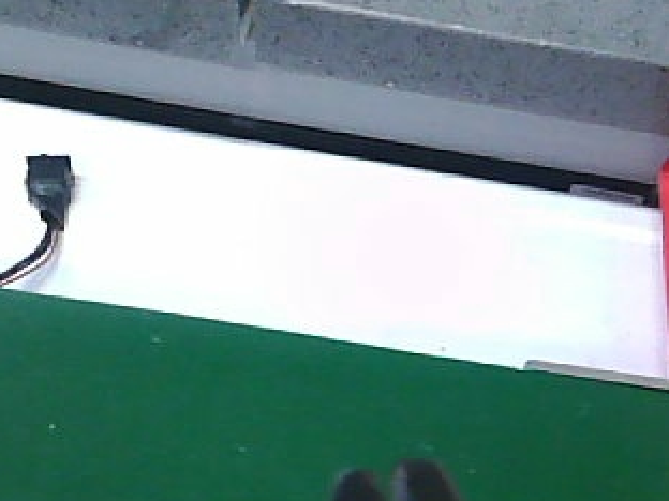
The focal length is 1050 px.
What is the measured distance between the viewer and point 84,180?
533 mm

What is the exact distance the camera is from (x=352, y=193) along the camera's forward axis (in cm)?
54.0

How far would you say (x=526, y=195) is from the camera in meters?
0.55

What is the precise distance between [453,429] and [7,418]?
0.15 m

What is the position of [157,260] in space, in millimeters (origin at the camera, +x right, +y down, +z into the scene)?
(-83, 5, 499)

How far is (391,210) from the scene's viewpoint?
0.53 metres

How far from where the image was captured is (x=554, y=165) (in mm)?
550

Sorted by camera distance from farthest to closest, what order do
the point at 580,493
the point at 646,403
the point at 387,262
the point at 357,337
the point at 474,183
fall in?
the point at 474,183 > the point at 387,262 > the point at 357,337 > the point at 646,403 > the point at 580,493

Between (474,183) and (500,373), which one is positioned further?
(474,183)

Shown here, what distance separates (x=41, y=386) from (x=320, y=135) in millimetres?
244

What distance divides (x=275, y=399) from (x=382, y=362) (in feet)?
0.14

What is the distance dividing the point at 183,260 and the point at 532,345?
168mm

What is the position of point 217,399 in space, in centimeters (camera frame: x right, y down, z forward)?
(-4.0, 5.2, 36.7)

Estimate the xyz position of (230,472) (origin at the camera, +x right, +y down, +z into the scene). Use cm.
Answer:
(-3.4, 7.3, 34.9)

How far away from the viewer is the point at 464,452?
1.175 feet

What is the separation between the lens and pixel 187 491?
1.126 ft

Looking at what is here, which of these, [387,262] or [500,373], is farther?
[387,262]

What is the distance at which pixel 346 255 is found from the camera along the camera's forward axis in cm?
50.9

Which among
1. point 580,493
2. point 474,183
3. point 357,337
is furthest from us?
point 474,183

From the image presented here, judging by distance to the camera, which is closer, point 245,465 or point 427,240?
point 245,465

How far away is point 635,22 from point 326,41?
0.15m

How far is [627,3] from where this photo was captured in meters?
0.50
